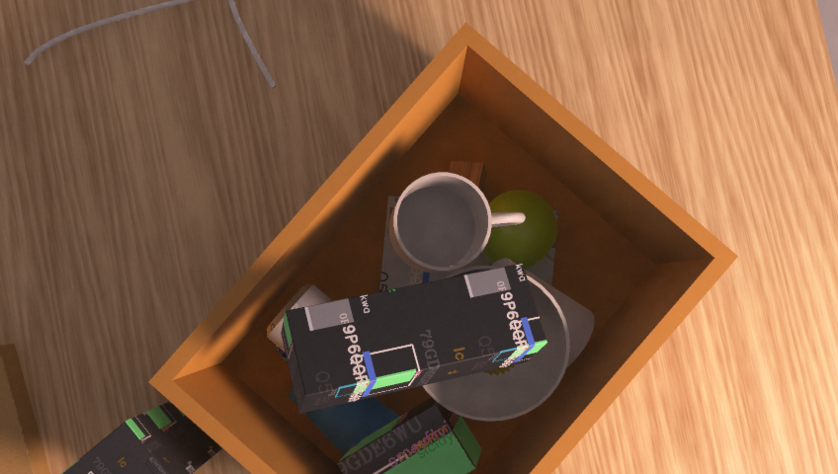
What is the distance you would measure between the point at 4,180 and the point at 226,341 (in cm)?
31.8

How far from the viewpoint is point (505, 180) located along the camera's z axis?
3.575 feet

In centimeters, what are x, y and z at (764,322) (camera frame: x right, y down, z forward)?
(35.9, 8.9, 108.5)

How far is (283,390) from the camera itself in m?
1.08

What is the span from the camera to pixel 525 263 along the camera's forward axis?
100.1 cm

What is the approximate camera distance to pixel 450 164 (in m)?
1.09

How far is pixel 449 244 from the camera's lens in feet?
3.29

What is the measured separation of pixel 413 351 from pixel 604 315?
31.9 centimetres

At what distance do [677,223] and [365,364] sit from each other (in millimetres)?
285

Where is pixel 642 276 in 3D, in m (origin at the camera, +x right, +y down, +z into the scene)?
(0.232, 0.042, 1.084)

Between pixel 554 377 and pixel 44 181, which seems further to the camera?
pixel 44 181

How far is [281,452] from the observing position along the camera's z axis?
93.4 cm

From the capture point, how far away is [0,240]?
1.09m

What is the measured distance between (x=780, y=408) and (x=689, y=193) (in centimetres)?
24.1

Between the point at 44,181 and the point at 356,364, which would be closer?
the point at 356,364

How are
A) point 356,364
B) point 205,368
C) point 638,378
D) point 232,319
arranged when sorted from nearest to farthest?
point 356,364
point 232,319
point 205,368
point 638,378

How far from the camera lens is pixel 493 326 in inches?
33.51
